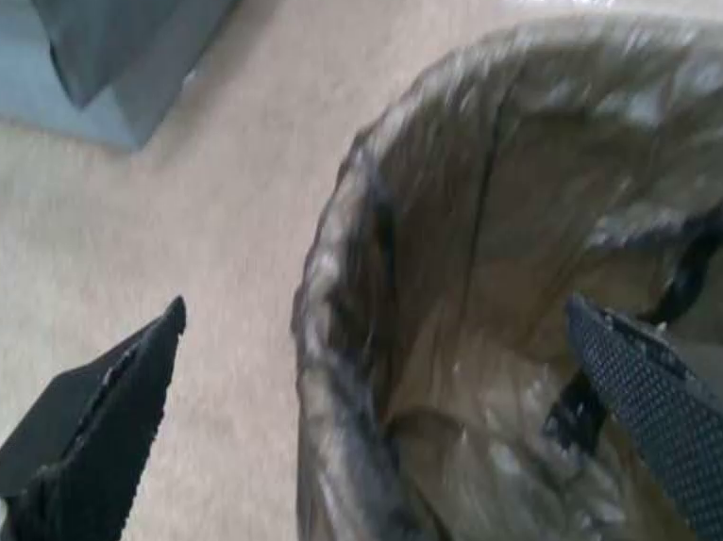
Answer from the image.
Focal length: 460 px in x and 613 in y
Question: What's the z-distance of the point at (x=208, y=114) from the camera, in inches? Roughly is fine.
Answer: Depth: 24 in.

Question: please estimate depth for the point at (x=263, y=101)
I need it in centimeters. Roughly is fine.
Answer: Depth: 60 cm.

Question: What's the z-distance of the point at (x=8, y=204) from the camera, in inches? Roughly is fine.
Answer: I'd say 21 in.

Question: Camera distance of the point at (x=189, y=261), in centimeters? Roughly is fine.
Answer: It's roughly 48 cm from the lens.

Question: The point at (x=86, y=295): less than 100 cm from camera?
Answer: yes

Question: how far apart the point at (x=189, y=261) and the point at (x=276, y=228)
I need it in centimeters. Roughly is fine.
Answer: approx 10 cm

